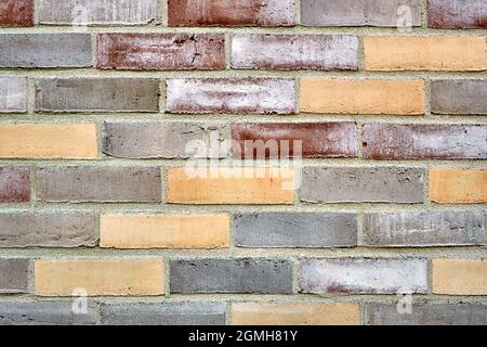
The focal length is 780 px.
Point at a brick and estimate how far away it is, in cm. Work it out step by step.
Position in the image: (100, 277)
Endpoints: (35, 278), (163, 277)
Span in the image = √((163 - 35)² + (278 - 277)²) = 128 px
Physical span ≈ 23.6 cm
Distance = focal length · physical span / span in the image = 780 · 23.6 / 128 = 143.8 cm
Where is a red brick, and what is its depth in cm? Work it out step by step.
Position in the image: (160, 51)
Endpoints: (97, 51), (224, 51)
Span in the image = 224 - 97 = 127 px
Physical span ≈ 23.0 cm
Distance = focal length · physical span / span in the image = 780 · 23.0 / 127 = 141.3 cm
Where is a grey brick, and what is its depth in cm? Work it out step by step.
Position in the image: (363, 275)
Endpoints: (299, 275), (426, 275)
Span in the image = 426 - 299 = 127 px
Physical span ≈ 23.5 cm
Distance = focal length · physical span / span in the image = 780 · 23.5 / 127 = 144.3 cm
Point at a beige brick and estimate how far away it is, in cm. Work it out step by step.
Position in the image: (165, 231)
Endpoints: (100, 231), (228, 231)
Span in the image = 228 - 100 = 128 px
Physical span ≈ 23.5 cm
Distance = focal length · physical span / span in the image = 780 · 23.5 / 128 = 143.2 cm
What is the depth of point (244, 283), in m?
1.430
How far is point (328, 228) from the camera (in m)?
1.425
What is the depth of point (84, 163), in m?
1.414
